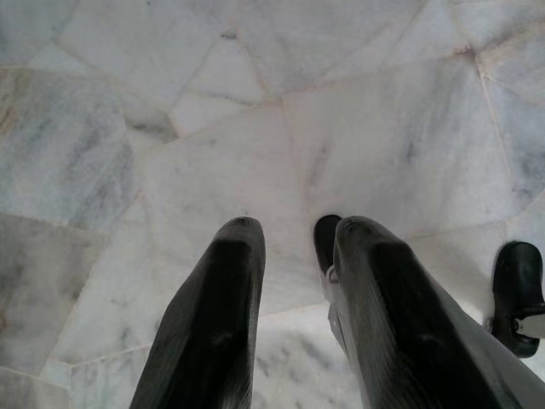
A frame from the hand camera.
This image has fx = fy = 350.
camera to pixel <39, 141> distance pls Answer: Approx. 774mm
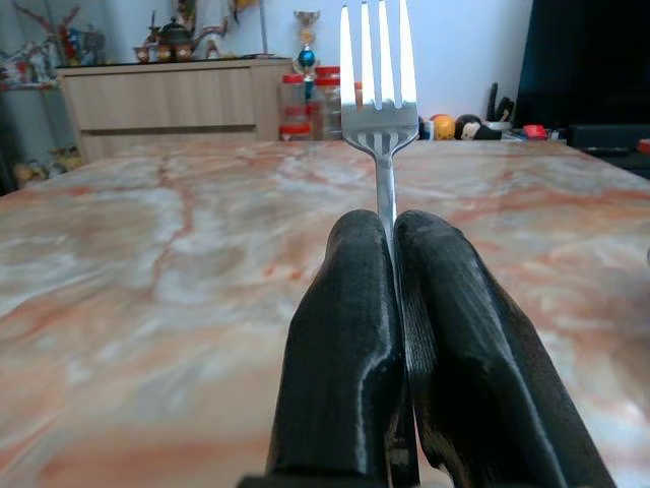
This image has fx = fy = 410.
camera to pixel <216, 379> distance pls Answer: Approx. 232mm
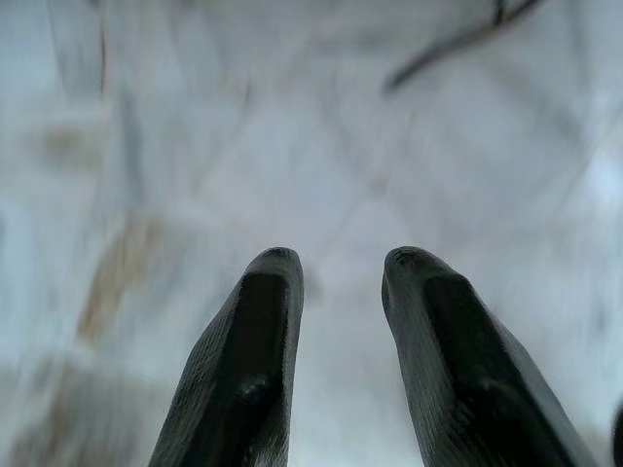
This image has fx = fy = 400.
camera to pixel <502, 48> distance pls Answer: Approx. 857mm
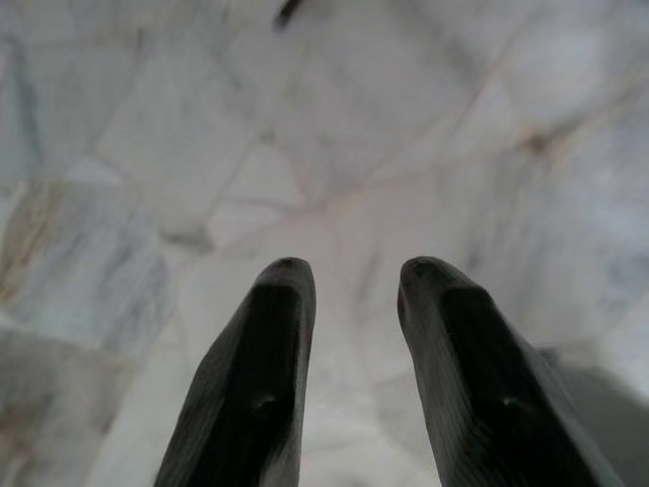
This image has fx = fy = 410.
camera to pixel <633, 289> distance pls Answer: Approx. 619mm
